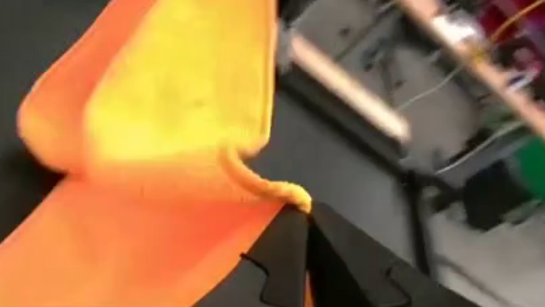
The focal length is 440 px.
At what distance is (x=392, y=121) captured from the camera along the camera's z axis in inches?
31.52

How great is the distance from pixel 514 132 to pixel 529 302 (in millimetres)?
1046

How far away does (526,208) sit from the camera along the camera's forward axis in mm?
3021

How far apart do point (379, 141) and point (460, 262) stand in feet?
6.77

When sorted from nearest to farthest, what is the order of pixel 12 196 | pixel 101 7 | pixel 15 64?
pixel 12 196, pixel 15 64, pixel 101 7

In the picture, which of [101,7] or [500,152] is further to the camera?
[500,152]

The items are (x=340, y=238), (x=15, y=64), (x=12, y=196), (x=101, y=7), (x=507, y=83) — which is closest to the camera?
(x=340, y=238)

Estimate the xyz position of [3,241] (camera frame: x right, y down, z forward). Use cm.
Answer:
(-17.7, 5.7, 28.3)

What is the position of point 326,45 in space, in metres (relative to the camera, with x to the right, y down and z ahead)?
(0.358, -0.719, 2.925)

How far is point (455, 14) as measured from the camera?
2.33 meters

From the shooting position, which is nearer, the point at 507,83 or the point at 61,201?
the point at 61,201

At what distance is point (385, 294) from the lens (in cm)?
6.3

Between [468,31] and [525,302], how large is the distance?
1661mm

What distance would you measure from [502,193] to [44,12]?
9.187 feet

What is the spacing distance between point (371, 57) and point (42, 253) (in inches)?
128.48

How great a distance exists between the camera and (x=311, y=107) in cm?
64.5

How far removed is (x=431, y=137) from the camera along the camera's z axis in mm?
3143

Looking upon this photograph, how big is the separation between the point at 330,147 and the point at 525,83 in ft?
6.86

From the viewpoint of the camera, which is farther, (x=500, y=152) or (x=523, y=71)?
(x=500, y=152)

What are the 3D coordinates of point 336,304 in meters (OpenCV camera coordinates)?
(0.011, 0.026, 0.078)

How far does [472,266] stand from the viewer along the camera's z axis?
253.1cm

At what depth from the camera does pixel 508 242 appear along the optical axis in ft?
10.11

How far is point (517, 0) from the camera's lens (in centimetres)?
376.0
